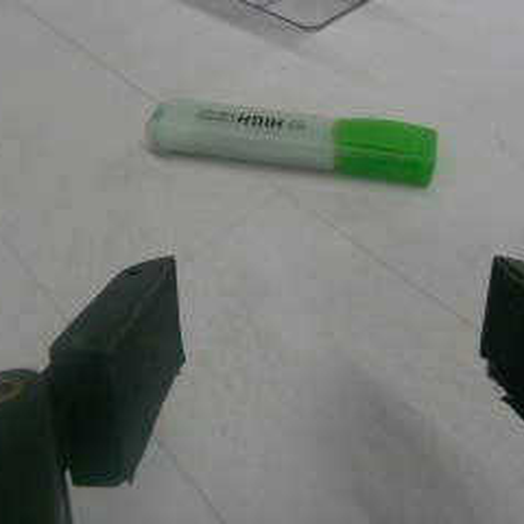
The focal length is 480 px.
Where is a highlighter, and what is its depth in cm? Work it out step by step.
Position in the image: (372, 147)
Opposite edges: (152, 118), (435, 156)
Span in the image = sqrt((435 - 152)^2 + (156 - 118)^2) = 286 px
Real span: about 11.8 cm
Distance from the camera = focal length * real span / span in the image = 480 * 11.8 / 286 = 19.8 cm
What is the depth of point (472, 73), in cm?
23.4
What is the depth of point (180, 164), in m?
0.205
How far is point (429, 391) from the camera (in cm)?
14.2
